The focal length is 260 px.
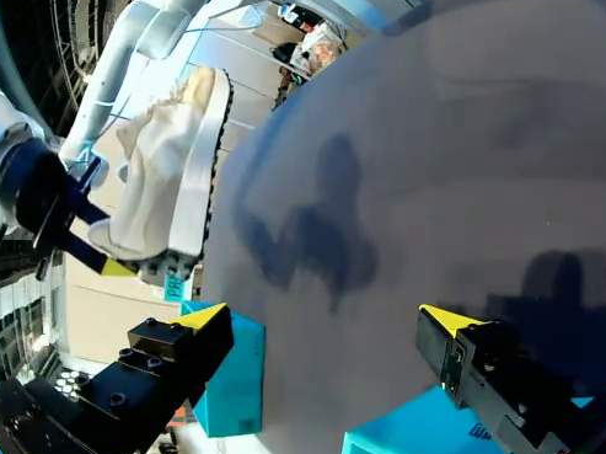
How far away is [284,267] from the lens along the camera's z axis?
0.542 metres

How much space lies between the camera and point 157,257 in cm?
21.1

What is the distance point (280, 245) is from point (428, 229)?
1.147ft

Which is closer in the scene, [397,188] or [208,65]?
[397,188]

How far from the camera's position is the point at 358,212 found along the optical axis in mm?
393

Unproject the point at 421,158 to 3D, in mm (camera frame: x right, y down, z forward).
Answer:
(156, -91, 312)

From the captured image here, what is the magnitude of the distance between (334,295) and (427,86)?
1.164 feet

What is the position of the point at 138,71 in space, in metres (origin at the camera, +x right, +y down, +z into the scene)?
(-1.334, -1.174, 1.468)

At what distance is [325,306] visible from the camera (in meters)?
0.414

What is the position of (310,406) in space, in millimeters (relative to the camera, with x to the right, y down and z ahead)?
(6, 324, 388)

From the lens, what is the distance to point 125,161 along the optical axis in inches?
8.07

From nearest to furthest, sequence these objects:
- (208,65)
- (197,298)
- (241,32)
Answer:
(197,298) → (208,65) → (241,32)

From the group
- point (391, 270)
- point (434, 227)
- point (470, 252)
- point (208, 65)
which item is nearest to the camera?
point (470, 252)

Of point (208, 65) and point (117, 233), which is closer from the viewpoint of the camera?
point (117, 233)

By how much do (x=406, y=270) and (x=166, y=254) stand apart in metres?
0.269

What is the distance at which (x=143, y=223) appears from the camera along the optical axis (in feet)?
0.657

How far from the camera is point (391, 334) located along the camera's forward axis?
0.299 metres

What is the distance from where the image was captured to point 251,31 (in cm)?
243.6

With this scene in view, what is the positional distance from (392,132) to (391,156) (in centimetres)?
4.3

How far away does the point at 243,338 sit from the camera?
0.528 metres

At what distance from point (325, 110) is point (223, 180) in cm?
72.8

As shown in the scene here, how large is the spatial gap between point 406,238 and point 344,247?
11.4 cm

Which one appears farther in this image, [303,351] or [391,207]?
[303,351]
